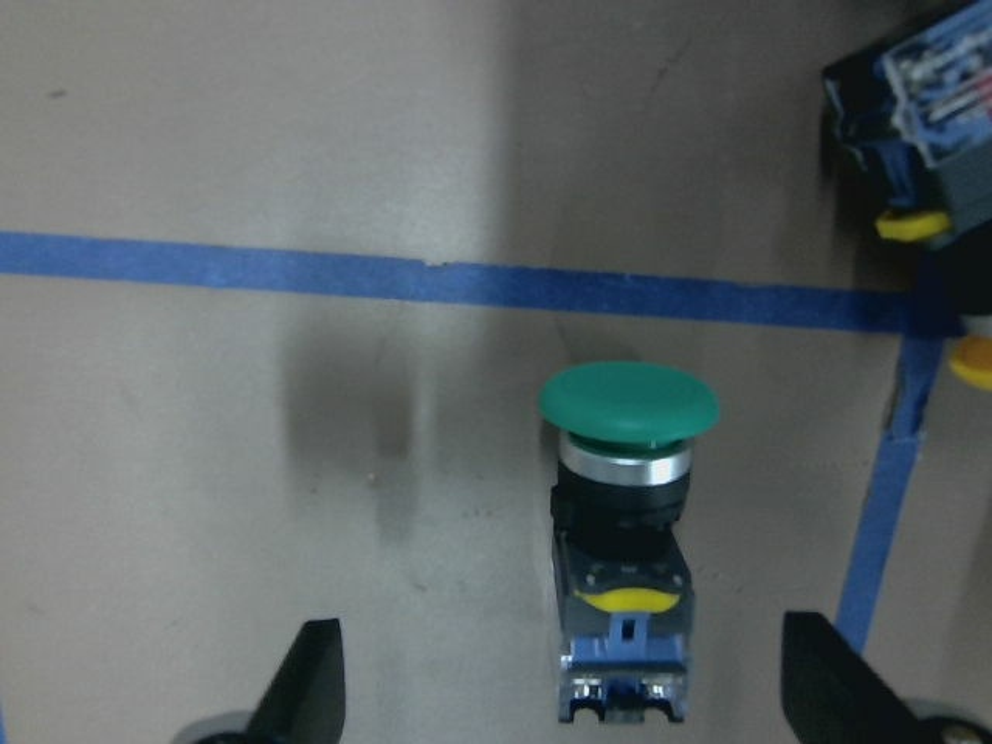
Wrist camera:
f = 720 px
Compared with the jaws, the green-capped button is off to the right.
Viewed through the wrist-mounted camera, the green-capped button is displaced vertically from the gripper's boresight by 52 millimeters up.
